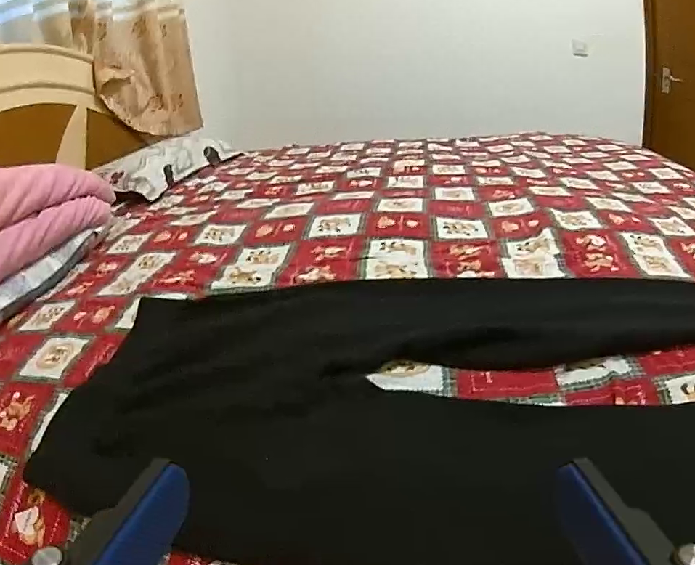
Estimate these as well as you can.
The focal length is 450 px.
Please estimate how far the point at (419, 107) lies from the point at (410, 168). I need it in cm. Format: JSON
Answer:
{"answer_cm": 137.9}
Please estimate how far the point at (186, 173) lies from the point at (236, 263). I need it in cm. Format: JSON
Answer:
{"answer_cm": 75.0}
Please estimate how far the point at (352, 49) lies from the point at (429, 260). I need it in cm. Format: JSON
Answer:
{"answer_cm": 192.8}
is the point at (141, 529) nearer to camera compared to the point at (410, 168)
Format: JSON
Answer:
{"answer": true}
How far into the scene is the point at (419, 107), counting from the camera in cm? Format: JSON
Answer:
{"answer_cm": 220.5}
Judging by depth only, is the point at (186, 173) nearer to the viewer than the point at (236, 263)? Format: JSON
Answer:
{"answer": false}
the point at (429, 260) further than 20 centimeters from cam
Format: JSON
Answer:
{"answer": true}
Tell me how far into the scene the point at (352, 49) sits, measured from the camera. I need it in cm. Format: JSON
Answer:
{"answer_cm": 208.8}
